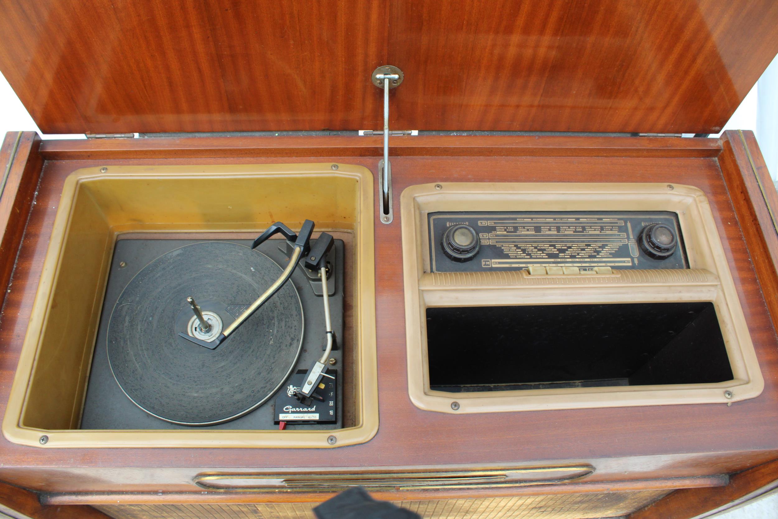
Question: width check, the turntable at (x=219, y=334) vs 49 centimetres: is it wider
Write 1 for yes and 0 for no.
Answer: 0

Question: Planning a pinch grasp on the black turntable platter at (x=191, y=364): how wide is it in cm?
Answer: Maybe 26.2 centimetres.

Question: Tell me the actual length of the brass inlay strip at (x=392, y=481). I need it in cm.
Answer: Estimated 46.7 centimetres.

